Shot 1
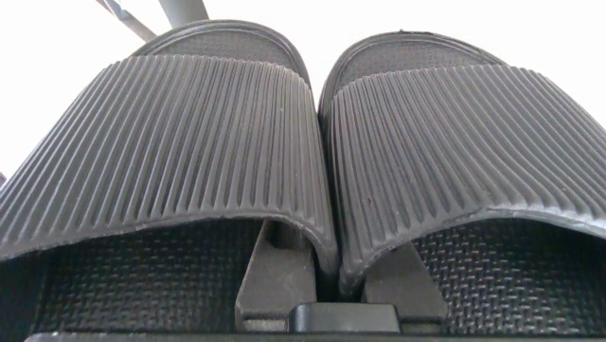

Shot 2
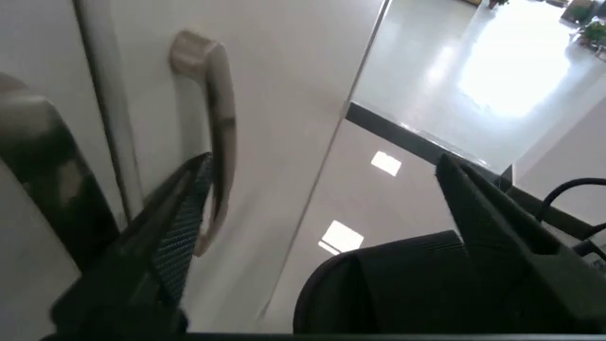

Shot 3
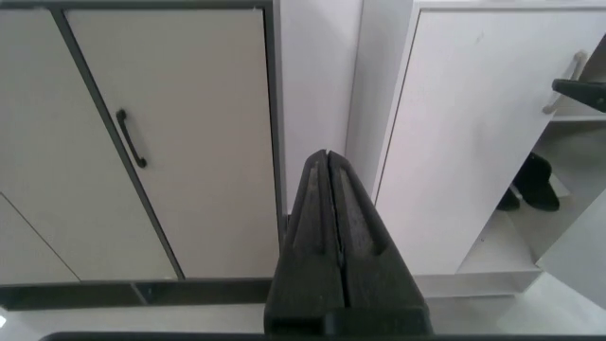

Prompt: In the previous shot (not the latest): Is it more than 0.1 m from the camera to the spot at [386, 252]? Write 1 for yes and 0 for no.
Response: 1

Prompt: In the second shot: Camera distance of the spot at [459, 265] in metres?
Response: Approximately 0.218 m.

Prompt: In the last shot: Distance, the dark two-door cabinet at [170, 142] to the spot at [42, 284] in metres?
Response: I'd say 0.510 m.

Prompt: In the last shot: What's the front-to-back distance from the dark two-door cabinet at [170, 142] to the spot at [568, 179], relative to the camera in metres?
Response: Around 0.184 m, I think.

